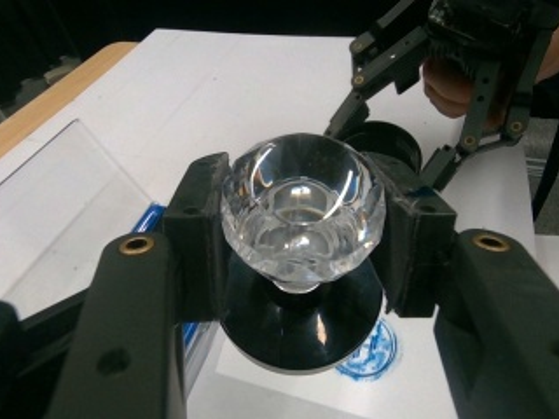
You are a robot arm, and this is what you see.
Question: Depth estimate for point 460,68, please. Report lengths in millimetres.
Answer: Around 231 mm.

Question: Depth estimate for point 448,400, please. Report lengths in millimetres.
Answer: Around 199 mm.

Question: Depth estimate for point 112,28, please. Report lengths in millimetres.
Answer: Around 1267 mm.

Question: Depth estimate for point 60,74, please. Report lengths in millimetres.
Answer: Around 2044 mm.

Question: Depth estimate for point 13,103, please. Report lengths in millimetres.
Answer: Around 1894 mm.

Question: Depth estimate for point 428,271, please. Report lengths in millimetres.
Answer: Around 78 mm.

